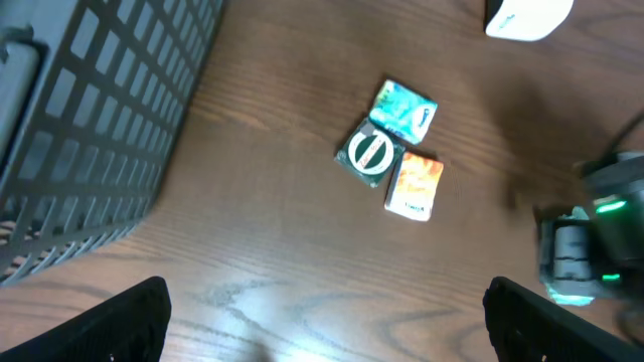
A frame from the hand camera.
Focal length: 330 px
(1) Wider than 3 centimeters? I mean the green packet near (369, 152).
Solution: yes
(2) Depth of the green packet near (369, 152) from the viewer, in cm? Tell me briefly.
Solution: That's 40.0 centimeters.
